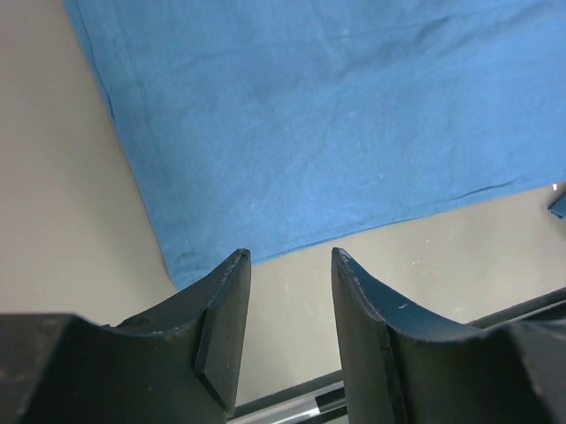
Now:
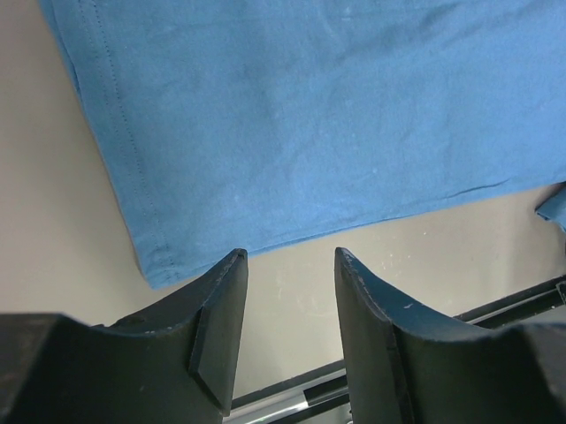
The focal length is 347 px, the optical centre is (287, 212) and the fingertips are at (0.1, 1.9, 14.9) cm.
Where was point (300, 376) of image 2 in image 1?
[311, 382]
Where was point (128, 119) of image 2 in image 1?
[155, 139]
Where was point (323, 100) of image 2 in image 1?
[328, 112]
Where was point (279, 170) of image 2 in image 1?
[290, 178]
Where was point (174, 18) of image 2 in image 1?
[192, 50]
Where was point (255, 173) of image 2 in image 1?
[268, 182]
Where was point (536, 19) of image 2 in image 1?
[529, 26]
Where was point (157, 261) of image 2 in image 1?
[183, 265]
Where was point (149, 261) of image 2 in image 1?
[175, 266]
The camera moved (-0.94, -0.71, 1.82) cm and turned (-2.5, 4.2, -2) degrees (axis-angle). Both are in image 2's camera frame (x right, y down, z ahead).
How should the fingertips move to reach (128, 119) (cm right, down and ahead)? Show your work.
Same point in image 1: (155, 139)
Lens distortion: small
Without the rotation = (155, 139) rotated by (2.5, -4.2, 2) degrees = (126, 115)
Disparity in y = 115 - 119 = -4 px, too small to triangulate
Depth by eye ≈ 19.3 cm
Right of the camera = (x - centre x) × depth / focal length = (128 - 287) × 19.3 / 347 = -8.8 cm
Down from the camera = (y - centre y) × depth / focal length = (119 - 212) × 19.3 / 347 = -5.2 cm
Offset = (right, down, depth) - fingertips = (-8.8, -5.2, 19.3) - (0.1, 1.9, 14.9) = (-8.9, -7.1, 4.4) cm
If I closed now, would that point be between the fingertips? no
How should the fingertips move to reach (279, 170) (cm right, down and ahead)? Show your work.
Same point in image 1: (290, 178)
Lens distortion: small
Without the rotation = (290, 178) rotated by (2.5, -4.2, 2) degrees = (266, 162)
Disparity in x = 266 - 279 = -13 px
Pixels from centre = 266 - 287 = -21 px
Depth = (focal length × move right - pixels from centre × move ahead) / disparity = (347 × (-0.94) - (-21) × 1.82) / (-13) = (-326.18 - (-38.22)) / (-13) = -287.96 / (-13) = 22.2 cm
Right of the camera = (x - centre x) × depth / focal length = (279 - 287) × 22.2 / 347 = -0.5 cm
Down from the camera = (y - centre y) × depth / focal length = (170 - 212) × 22.2 / 347 = -2.7 cm
Offset = (right, down, depth) - fingertips = (-0.5, -2.7, 22.2) - (0.1, 1.9, 14.9) = (-0.6, -4.6, 7.3) cm
If I closed now, would that point be between the fingertips? no
